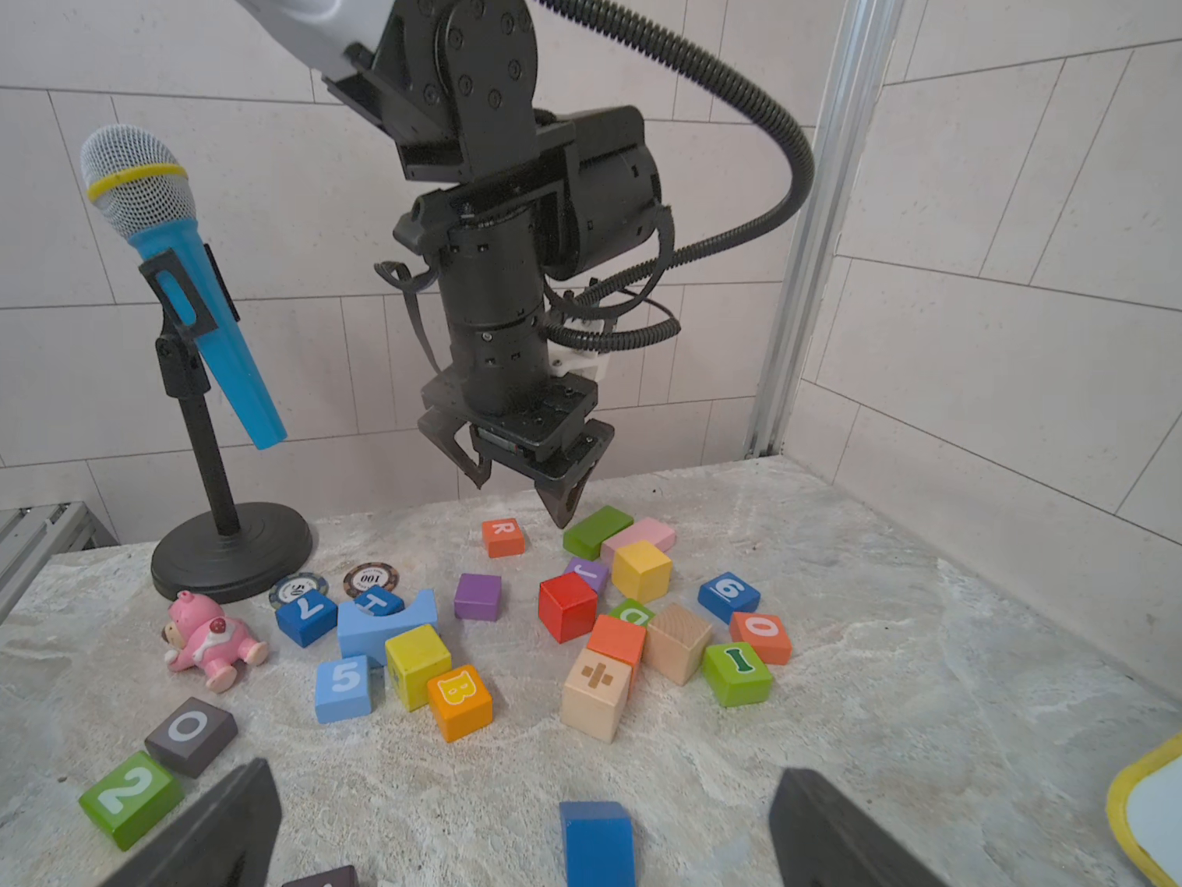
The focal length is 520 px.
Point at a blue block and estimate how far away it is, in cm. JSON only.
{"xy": [593, 822], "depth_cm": 24.1}
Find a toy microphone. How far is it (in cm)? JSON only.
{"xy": [131, 169], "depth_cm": 29.3}
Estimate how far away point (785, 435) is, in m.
0.632
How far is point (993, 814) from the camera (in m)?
0.265
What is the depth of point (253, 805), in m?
0.084
